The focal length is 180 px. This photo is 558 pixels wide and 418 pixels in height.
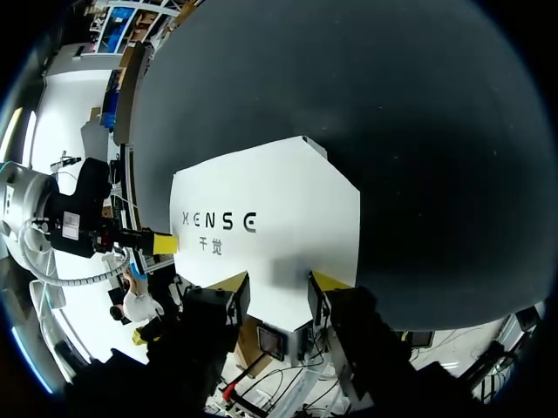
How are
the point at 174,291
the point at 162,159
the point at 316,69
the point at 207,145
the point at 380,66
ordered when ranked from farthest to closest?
the point at 174,291 → the point at 162,159 → the point at 207,145 → the point at 316,69 → the point at 380,66

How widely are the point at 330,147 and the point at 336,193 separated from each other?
0.05 m

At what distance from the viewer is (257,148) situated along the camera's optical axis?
145 millimetres

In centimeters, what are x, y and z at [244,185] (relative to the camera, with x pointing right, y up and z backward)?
(-3.1, 2.1, -15.2)

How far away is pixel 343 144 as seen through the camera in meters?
0.14

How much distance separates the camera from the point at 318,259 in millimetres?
122

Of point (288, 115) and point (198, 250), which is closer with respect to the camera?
point (288, 115)

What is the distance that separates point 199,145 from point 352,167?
219mm

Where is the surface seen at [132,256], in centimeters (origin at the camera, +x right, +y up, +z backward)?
(-111.2, -35.1, -100.2)

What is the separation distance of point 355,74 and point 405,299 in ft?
0.67

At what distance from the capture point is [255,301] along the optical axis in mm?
138

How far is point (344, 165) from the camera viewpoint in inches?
5.53

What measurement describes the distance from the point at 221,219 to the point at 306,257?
3.51 inches

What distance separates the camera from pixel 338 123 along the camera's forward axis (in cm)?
13.6

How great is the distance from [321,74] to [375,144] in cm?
8.3

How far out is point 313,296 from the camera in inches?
3.75

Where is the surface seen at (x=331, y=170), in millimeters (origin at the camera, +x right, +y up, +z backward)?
(34, 26, -118)

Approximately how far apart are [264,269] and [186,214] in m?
0.14

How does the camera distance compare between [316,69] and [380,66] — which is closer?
[380,66]

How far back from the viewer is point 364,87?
0.383 ft

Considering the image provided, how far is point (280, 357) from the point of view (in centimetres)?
85.2

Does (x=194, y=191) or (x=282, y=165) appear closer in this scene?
(x=282, y=165)

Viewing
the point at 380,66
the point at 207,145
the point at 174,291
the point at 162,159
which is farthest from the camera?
the point at 174,291
